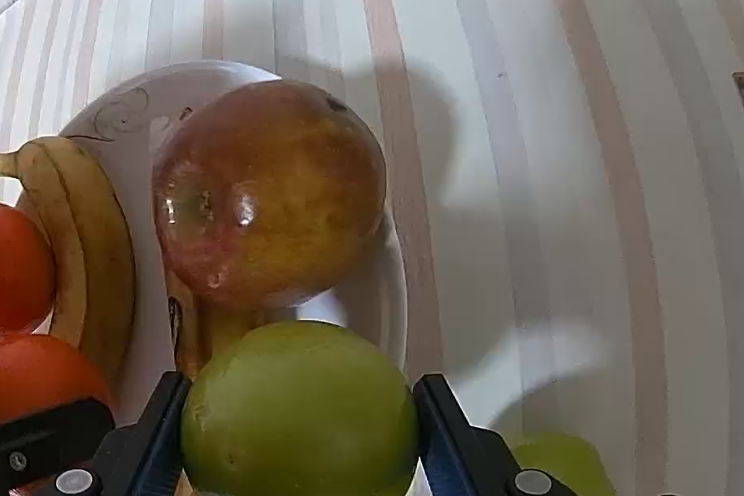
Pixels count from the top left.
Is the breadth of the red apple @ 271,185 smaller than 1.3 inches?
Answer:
no
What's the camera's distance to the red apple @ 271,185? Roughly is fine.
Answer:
12 centimetres
